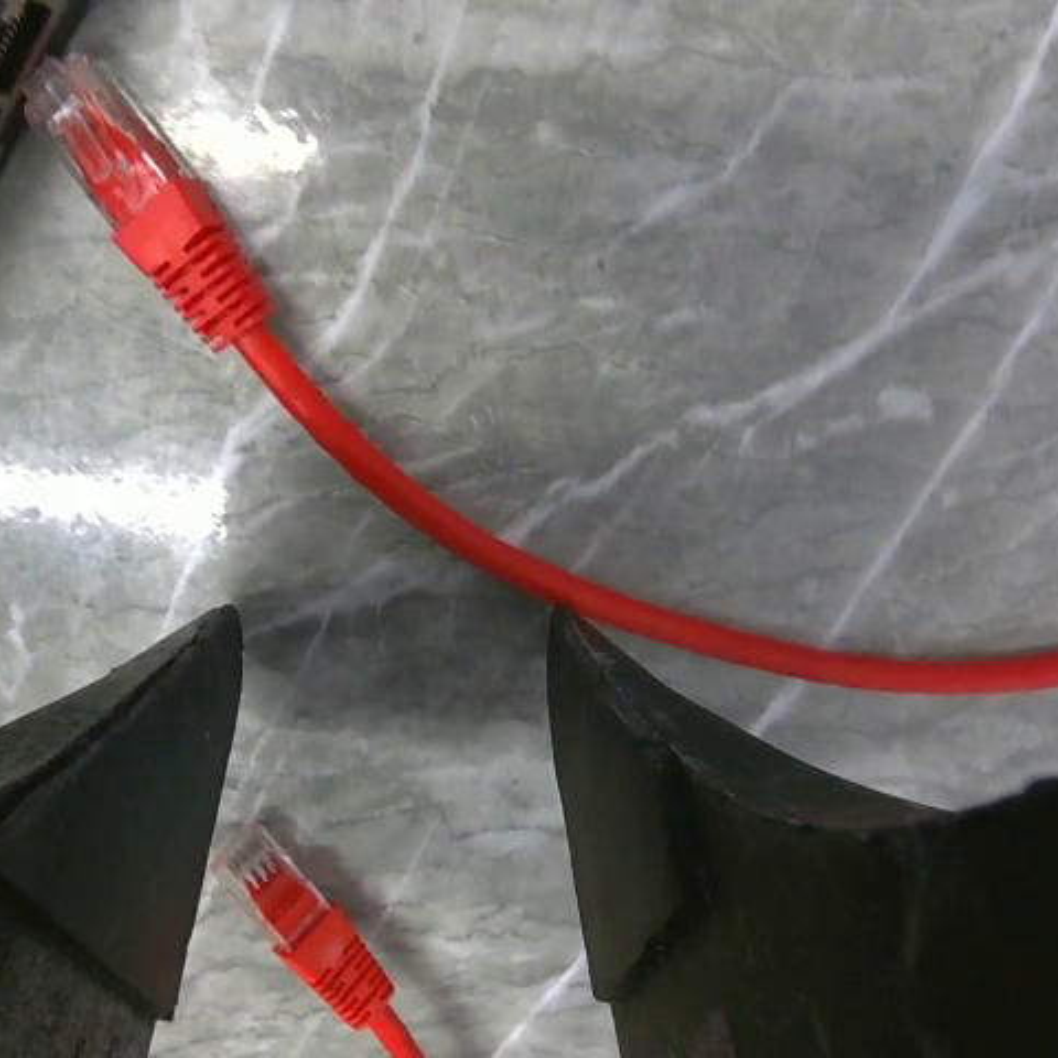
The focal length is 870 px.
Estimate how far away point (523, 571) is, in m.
0.145
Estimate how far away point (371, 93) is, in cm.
12.3
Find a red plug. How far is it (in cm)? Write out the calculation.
Location: (311, 931)
Endpoints: (301, 975), (351, 926)
Apparent span = √((351 - 301)² + (975 - 926)²) = 70 px
Actual span ≈ 1.3 cm
Distance = focal length × actual span / apparent span = 870 × 1.3 / 70 = 16.2 cm
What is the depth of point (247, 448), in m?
0.142
